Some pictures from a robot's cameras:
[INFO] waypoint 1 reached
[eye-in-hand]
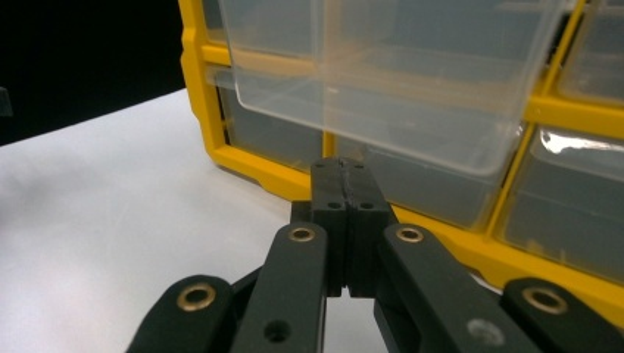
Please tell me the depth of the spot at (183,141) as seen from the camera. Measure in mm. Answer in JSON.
{"estimate_mm": 383}
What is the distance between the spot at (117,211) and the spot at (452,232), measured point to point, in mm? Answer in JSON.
{"estimate_mm": 271}
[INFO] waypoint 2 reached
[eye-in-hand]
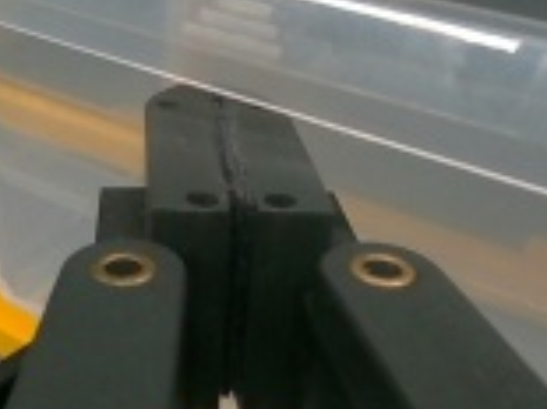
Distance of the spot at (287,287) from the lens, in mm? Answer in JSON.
{"estimate_mm": 87}
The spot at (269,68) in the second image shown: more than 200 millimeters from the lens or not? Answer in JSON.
{"estimate": false}
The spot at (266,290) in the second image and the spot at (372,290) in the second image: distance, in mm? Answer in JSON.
{"estimate_mm": 16}
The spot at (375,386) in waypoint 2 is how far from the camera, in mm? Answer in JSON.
{"estimate_mm": 66}
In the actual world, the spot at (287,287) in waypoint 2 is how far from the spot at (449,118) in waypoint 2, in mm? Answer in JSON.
{"estimate_mm": 26}
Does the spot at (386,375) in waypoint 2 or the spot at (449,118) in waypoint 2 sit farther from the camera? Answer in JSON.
{"estimate": "spot at (449,118) in waypoint 2"}
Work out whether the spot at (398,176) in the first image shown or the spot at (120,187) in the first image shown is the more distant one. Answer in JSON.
{"estimate": "spot at (120,187) in the first image shown"}
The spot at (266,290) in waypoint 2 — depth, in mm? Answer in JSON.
{"estimate_mm": 87}
